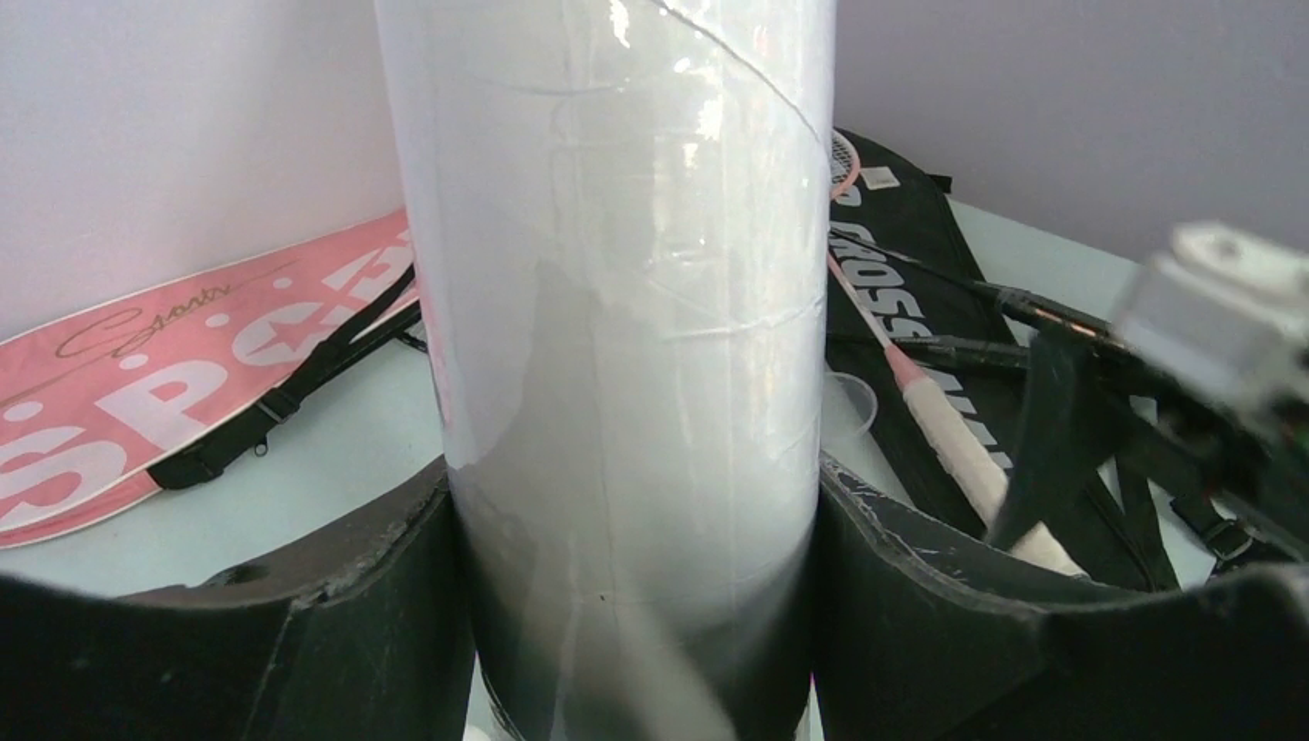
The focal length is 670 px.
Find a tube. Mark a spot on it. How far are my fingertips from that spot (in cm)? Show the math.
Where the fingertips would meet: pixel (648, 451), depth ≈ 14.9 cm
Tube: pixel (615, 122), depth ≈ 7.0 cm
Ahead = object depth - fingertip depth = 7.0 - 14.9 = -7.9 cm
Right of the fingertips ≈ -0.2 cm
Down from the fingertips ≈ -4.4 cm
Straight-line distance = sqrt(ahead^2 + right^2 + down^2) = sqrt((-7.9)^2 + (-0.2)^2 + (-4.4)^2) = 9.0 cm
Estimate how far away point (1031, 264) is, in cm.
63.6
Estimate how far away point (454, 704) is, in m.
0.106
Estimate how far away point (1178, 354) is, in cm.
18.6
